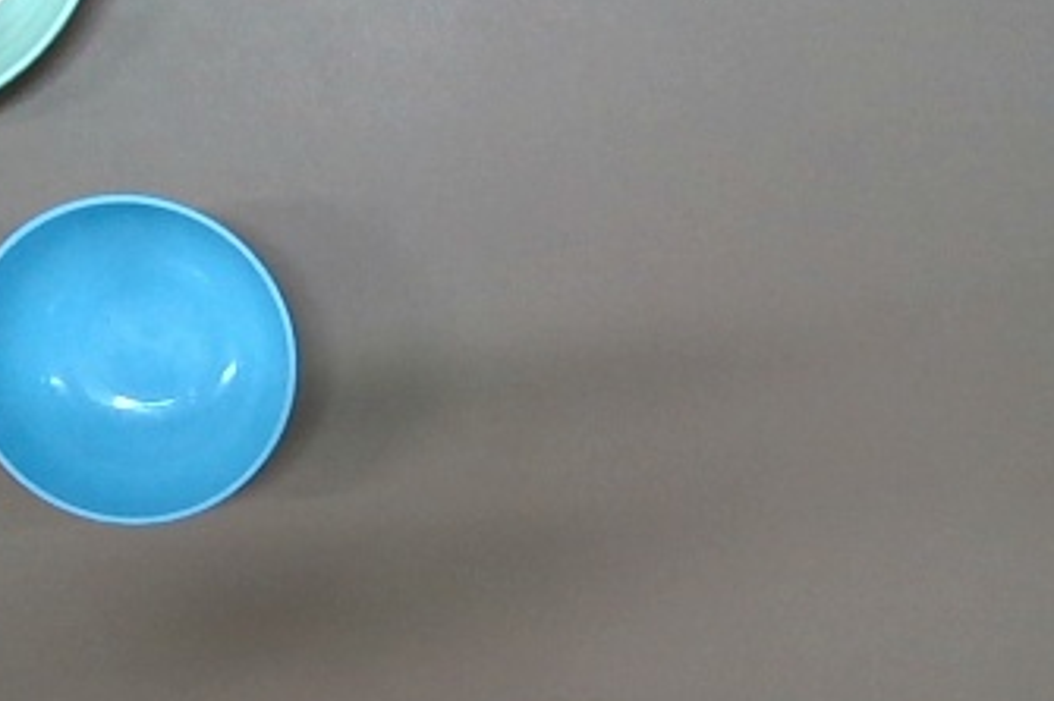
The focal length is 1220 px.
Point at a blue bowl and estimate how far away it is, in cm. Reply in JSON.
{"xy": [124, 331], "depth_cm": 51.7}
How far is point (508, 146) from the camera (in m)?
0.530
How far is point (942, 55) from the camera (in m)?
0.532
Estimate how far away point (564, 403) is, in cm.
55.8
